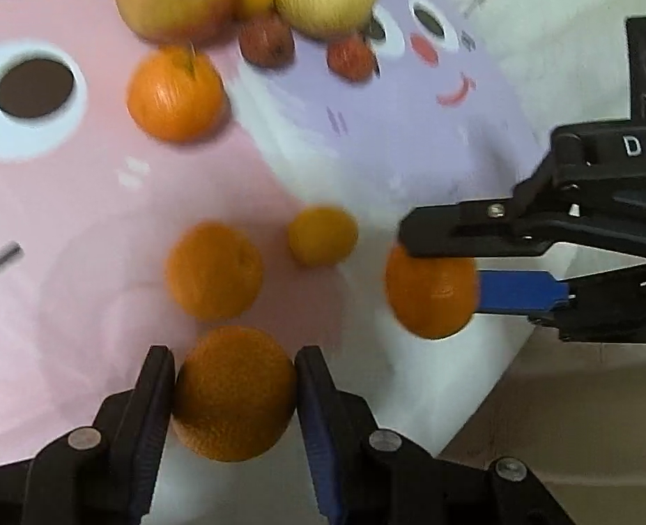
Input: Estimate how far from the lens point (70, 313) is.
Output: Measured from the camera, point (70, 313) is 15.0 centimeters away.
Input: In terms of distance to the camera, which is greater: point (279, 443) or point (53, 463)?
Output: Between point (279, 443) and point (53, 463), the greater distance from the camera belongs to point (279, 443).
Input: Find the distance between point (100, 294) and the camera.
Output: As far as I can tell, point (100, 294) is 15.9 centimeters from the camera.
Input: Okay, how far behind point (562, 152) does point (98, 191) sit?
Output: Along the optical axis, point (98, 191) is offset behind point (562, 152) by 7.2 centimeters.
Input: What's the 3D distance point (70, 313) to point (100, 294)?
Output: As the crow flies, point (70, 313) to point (100, 294) is 1.5 centimeters.
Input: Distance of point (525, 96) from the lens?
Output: Measured from the camera, point (525, 96) is 40.8 centimeters away.
